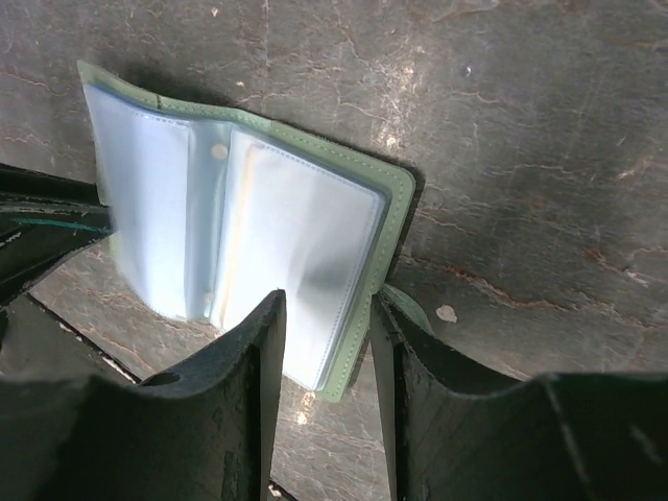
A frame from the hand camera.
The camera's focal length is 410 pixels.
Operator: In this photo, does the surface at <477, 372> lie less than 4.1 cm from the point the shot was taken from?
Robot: no
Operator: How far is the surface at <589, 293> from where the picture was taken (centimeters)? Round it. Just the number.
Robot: 12
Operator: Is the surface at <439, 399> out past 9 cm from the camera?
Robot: no
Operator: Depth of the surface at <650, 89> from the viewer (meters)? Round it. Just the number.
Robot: 0.10
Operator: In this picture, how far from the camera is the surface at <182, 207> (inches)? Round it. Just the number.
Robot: 7
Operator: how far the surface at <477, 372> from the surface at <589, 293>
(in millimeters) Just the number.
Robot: 64
